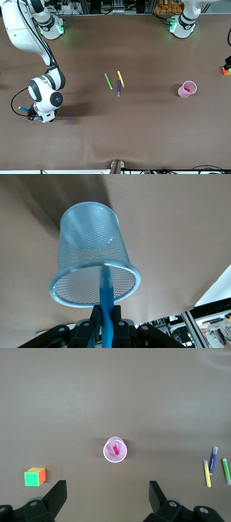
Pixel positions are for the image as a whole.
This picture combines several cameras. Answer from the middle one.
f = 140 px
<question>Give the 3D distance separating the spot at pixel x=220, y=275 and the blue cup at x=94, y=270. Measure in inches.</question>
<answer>around 17.7 inches</answer>
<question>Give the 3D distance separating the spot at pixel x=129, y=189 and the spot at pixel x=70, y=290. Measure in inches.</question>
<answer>around 5.2 inches</answer>
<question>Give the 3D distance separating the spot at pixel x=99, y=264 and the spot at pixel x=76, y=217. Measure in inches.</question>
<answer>around 2.7 inches</answer>
